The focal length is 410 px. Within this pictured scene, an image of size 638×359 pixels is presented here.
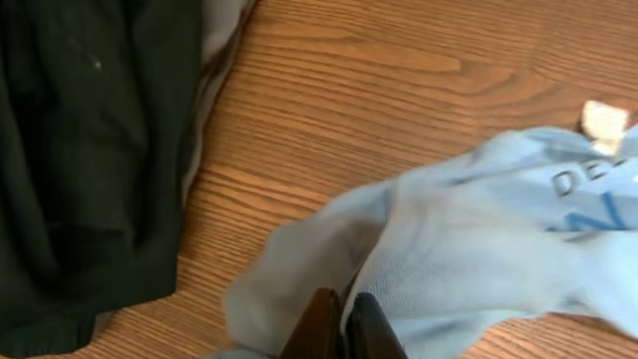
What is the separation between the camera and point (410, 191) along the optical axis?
0.842 feet

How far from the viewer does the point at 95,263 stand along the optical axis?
0.217 metres

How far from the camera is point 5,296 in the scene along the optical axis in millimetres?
167

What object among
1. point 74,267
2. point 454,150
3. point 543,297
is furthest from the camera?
point 454,150

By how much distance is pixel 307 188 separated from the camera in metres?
0.283

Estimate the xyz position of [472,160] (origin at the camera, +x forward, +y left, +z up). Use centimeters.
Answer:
(25.8, -10.1, 1.3)

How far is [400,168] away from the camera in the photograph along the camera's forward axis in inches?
10.81

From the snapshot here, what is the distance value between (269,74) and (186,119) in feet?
0.311

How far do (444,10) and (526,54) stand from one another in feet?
0.225

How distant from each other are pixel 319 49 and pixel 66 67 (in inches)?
6.47

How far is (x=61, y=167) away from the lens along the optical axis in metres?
0.201

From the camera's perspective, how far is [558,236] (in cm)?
24.2

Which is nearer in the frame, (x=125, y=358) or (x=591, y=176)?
(x=591, y=176)

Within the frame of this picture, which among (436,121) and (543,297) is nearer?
(543,297)

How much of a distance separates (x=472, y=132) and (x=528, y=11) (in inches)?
4.12

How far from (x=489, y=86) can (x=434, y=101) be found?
0.040 m

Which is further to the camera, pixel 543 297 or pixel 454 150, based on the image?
pixel 454 150

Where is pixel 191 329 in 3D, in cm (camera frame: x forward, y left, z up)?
(27.5, 8.4, -9.9)

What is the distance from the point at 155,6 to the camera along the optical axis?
225 mm

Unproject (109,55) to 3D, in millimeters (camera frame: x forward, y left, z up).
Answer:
(212, 107, 64)

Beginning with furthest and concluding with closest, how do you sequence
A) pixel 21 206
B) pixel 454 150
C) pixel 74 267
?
pixel 454 150 → pixel 74 267 → pixel 21 206

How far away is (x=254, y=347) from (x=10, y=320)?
127 mm

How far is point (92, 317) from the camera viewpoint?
23.1 centimetres
